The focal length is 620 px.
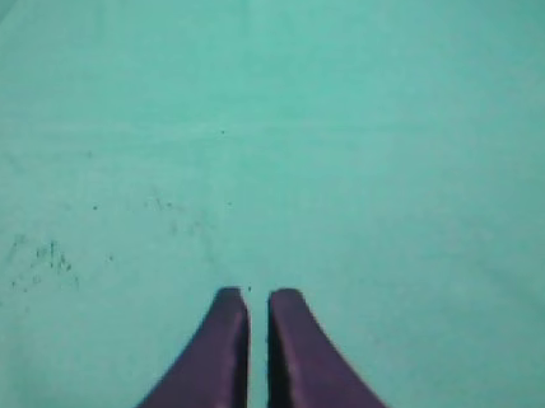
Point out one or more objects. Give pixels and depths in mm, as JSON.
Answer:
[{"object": "table", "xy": [420, 120], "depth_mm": 378}]

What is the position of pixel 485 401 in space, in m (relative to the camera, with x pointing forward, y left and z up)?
(0.248, -0.080, -0.074)

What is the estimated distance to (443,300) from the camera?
0.282 metres

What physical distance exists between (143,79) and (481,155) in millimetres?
244

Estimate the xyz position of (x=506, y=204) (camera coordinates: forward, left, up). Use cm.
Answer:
(32.0, -11.7, 0.0)

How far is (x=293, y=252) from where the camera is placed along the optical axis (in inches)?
12.29

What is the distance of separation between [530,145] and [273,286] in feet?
0.548

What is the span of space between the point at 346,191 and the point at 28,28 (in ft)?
1.170

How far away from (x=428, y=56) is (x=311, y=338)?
1.206 ft

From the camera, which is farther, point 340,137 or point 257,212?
point 340,137

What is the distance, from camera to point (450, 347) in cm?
26.5

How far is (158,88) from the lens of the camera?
440mm

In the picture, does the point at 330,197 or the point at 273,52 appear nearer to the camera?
the point at 330,197

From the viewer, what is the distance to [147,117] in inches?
16.29

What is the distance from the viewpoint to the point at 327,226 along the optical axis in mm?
322

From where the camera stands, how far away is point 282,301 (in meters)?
0.110

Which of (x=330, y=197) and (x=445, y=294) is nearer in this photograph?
(x=445, y=294)

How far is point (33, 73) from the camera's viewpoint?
1.571ft
